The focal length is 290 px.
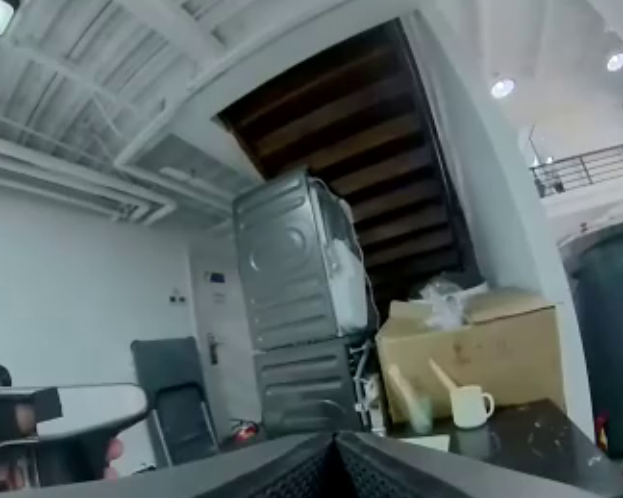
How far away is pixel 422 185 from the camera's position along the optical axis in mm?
2223

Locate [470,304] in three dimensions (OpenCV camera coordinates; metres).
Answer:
(0.584, 0.197, 0.959)

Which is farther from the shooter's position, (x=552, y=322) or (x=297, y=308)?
(x=297, y=308)

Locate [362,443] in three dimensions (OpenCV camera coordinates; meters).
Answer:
(0.017, 0.069, 0.088)

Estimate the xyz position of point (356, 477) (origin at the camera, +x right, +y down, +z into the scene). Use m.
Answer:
(0.014, 0.078, 0.081)

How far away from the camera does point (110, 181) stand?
2.082m

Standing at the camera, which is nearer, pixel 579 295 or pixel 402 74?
pixel 579 295

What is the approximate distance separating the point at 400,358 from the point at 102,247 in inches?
99.53

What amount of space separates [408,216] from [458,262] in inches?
26.46

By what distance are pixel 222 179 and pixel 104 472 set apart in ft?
8.487

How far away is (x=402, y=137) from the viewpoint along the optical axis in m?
1.938

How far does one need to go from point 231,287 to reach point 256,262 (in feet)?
6.496

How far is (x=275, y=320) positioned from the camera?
4.353 feet

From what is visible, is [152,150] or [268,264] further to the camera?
[152,150]

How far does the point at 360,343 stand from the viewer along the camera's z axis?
1256mm

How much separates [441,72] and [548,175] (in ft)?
13.367

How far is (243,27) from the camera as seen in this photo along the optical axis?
4.910 ft

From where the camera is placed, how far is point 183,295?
2769 mm

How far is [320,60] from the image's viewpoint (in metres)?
1.752

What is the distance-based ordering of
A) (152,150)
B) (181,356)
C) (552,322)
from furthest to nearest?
(181,356) → (152,150) → (552,322)

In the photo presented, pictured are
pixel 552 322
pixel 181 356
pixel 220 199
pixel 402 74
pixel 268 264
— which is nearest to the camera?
pixel 552 322

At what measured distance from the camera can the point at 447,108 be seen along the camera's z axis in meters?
1.679

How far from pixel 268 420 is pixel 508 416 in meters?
1.077
